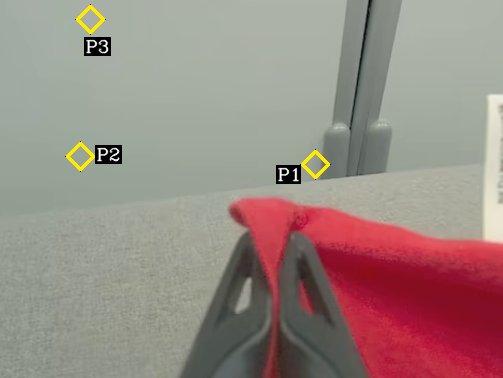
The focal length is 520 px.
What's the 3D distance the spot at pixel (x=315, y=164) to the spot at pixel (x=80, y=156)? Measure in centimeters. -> About 35 centimeters, straight-line.
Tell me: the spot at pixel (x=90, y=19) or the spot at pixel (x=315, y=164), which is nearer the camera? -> That would be the spot at pixel (x=90, y=19).
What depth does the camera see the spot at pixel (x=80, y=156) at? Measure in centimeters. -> About 72 centimeters from the camera.
